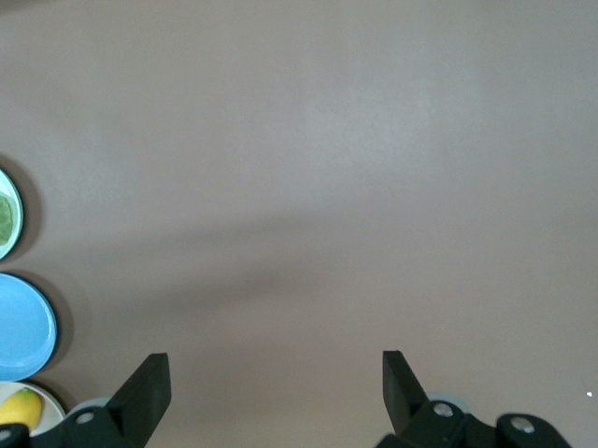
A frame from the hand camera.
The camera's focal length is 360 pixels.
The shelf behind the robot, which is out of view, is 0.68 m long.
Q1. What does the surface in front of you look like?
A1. A plain, smooth greyish-beige surface

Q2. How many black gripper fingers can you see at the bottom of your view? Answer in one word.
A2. Two

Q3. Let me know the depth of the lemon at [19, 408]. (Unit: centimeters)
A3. 61.8 centimeters

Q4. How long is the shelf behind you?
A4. 0.68 m

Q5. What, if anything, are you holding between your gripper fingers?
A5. I'm not holding anything between my gripper fingers.

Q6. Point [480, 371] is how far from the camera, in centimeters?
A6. 62.7 centimeters

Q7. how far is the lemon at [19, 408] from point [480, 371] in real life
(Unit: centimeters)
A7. 80.1 centimeters

